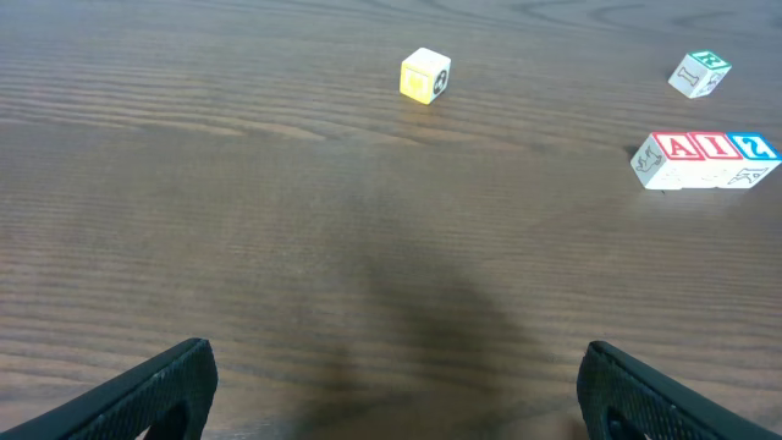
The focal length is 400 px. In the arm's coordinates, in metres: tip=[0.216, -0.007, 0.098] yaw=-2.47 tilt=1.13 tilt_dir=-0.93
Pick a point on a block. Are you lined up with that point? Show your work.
Block: at (428, 65)
Spot straight below the gripper: below the image
Error right in the image ≈ 0.032 m
Error up in the image ≈ 0.264 m
Image right, in the arm's axes = (cos(yaw), sin(yaw)) = (cos(-2.47), sin(-2.47)) = (-0.783, -0.622)
Image up, in the arm's axes = (-sin(yaw), cos(yaw)) = (0.622, -0.783)
Move = error right · image right + error up · image up = 0.032 · (-0.783, -0.622) + 0.264 · (0.622, -0.783) = (0.139, -0.227) m
Target = tip + move = (0.216, -0.007) + (0.139, -0.227) = (0.355, -0.234) m
Distance to move = √(0.139² + (-0.227)²) = 0.266 m
Lined up (within 0.02 m)? 0.266 ≥ 0.02, so no
